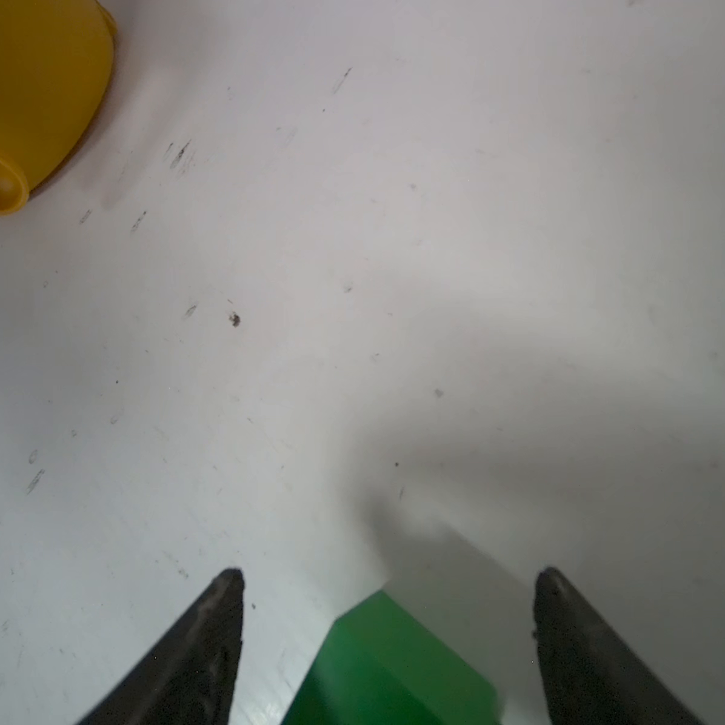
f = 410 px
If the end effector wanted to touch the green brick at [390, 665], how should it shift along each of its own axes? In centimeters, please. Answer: That's 0.0 cm left, 1.4 cm down and 0.8 cm back.
